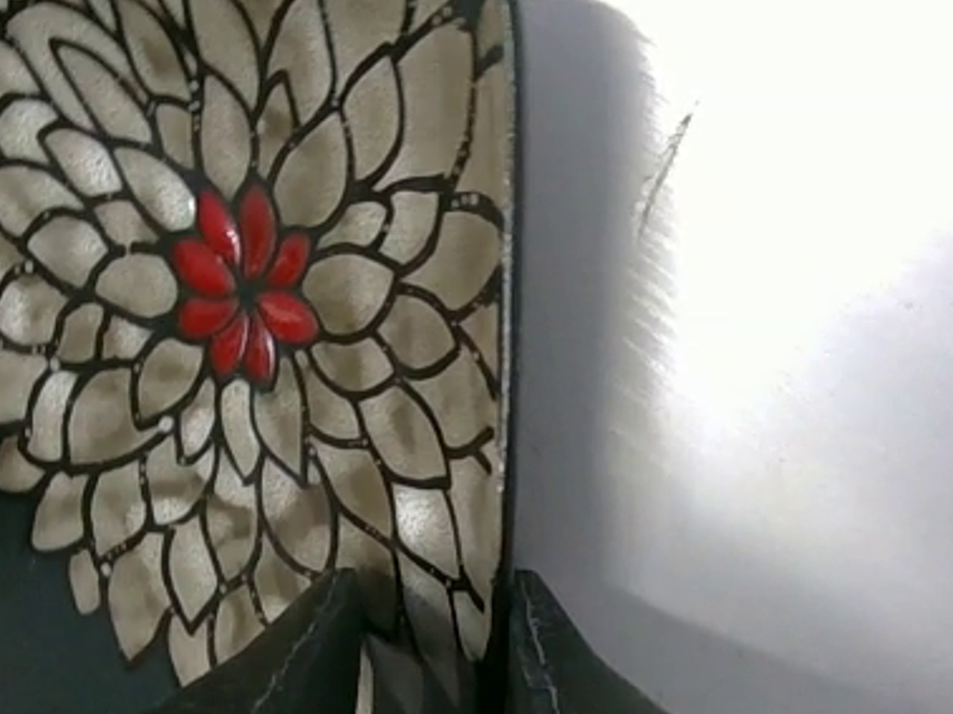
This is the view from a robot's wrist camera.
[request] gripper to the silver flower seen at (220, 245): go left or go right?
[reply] left
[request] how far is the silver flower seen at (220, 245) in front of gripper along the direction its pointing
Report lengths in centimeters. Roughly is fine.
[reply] 4 cm
